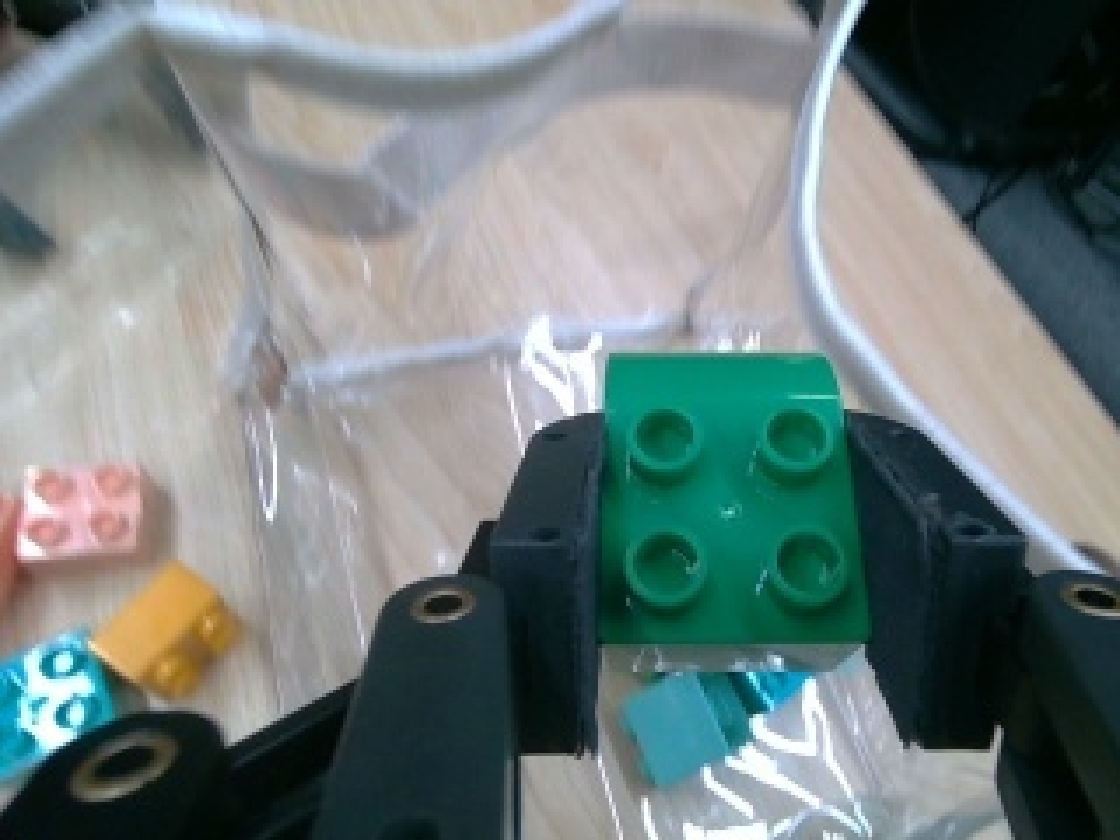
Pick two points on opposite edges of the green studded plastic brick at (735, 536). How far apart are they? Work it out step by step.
Physical size ≈ 4.1 cm
Endpoints: (735, 355), (735, 666)
Size in the image = 666 - 355 = 311 px
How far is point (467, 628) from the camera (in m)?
0.064
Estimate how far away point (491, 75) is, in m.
0.133
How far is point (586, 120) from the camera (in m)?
0.431
